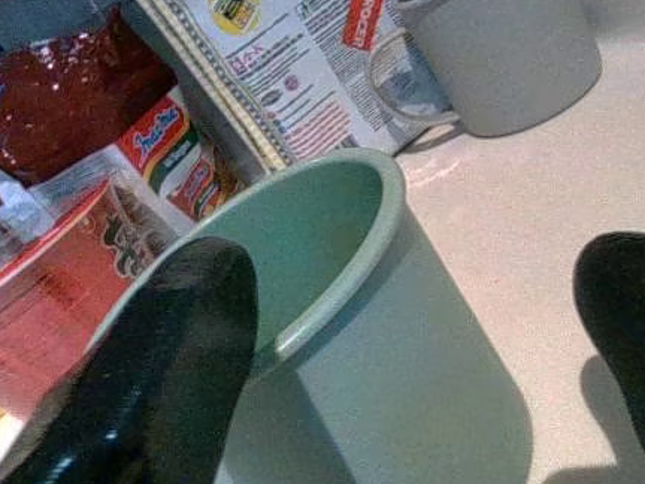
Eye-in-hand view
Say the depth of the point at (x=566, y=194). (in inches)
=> Approximately 9.1 inches
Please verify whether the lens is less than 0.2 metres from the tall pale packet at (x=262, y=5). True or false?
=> False
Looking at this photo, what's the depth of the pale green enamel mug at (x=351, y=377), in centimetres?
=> Approximately 11.0 centimetres
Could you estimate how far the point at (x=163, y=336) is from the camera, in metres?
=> Approximately 0.072 metres
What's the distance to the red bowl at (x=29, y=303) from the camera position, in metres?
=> Approximately 0.290 metres
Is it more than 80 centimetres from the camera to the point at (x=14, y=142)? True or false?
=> False
